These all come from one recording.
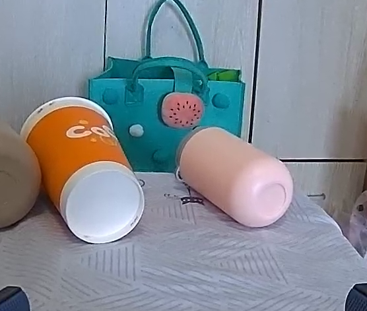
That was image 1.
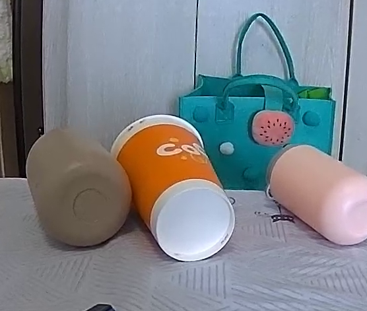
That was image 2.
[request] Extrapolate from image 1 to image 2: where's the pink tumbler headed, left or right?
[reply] right
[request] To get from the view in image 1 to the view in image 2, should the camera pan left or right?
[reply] left
